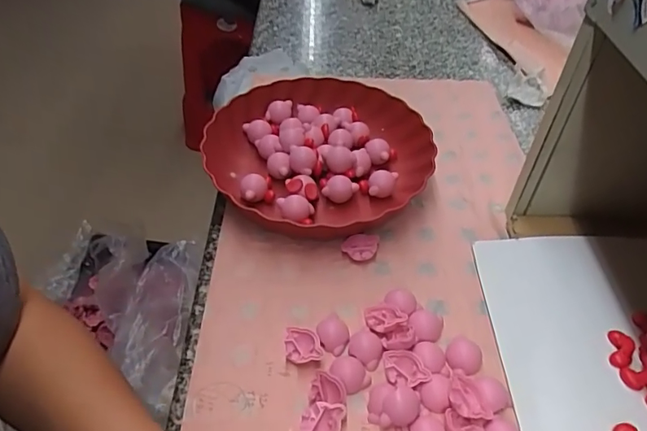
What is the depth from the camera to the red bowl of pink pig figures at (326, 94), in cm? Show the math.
Opposite edges: (200, 152), (437, 152)
Real span across the view ≈ 26.5 cm
Span in the image = 437 − 200 = 237 px
Focal length ≈ 470 px
Depth = focal length × real span ÷ span in the image = 470 × 26.5 ÷ 237 = 52.6 cm
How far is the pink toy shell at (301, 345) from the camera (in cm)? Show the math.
Opposite edges: (285, 350), (324, 350)
Real span across the view ≈ 3.2 cm
Span in the image = 324 − 285 = 39 px
Depth = focal length × real span ÷ span in the image = 470 × 3.2 ÷ 39 = 38.6 cm
